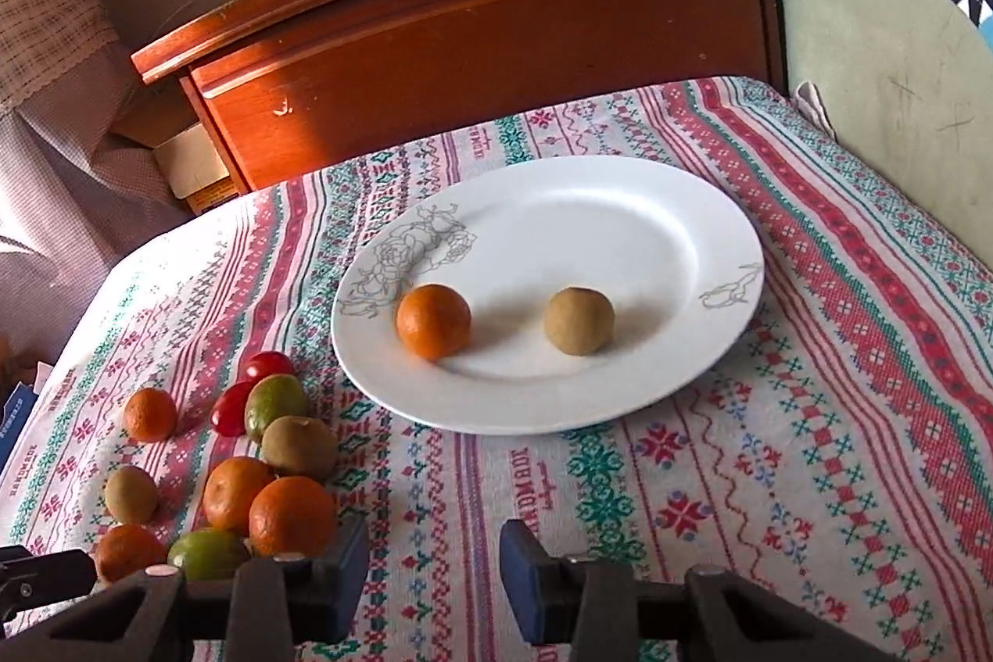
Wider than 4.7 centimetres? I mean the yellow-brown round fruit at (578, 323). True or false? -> False
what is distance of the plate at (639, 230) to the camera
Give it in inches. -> Close to 10.6 inches.
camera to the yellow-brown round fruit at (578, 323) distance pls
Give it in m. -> Maybe 0.210 metres.
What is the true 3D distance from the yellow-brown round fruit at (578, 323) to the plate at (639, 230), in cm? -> Approximately 9.3 centimetres.
